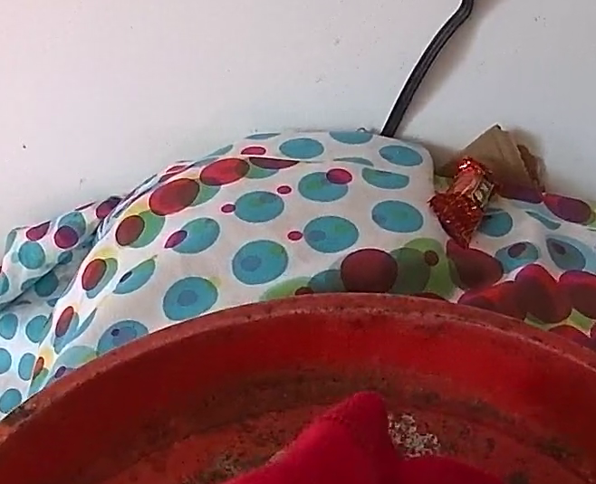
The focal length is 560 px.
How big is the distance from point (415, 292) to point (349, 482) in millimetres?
147

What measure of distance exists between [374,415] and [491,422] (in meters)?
0.098

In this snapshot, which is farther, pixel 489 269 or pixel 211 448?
pixel 489 269

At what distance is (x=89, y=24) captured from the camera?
0.319m

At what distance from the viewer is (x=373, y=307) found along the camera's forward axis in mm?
198

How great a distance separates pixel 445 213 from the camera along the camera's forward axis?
0.274 m

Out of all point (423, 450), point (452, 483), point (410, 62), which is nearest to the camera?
point (452, 483)

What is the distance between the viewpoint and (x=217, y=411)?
0.205m

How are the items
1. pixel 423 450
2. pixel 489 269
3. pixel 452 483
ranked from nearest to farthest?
pixel 452 483 → pixel 423 450 → pixel 489 269

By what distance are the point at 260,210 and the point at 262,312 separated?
8.1 cm

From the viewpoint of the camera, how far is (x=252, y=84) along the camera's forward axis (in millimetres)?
332

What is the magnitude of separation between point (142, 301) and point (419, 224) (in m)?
0.132

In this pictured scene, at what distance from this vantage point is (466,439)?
193 millimetres

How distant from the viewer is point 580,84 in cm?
28.0

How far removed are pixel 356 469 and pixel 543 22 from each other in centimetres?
26.2

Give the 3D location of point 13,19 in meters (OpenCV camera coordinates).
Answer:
(-0.181, -0.164, 0.320)

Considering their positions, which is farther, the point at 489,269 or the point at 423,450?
the point at 489,269

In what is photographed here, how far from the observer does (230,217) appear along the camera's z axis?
10.49 inches

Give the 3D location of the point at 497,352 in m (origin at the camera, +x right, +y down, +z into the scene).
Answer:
(0.073, 0.037, 0.190)

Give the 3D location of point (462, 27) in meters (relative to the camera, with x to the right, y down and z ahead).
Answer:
(0.087, -0.122, 0.281)

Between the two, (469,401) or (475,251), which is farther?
(475,251)

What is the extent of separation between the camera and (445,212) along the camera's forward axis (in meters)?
0.274

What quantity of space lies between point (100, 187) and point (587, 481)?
14.60 inches
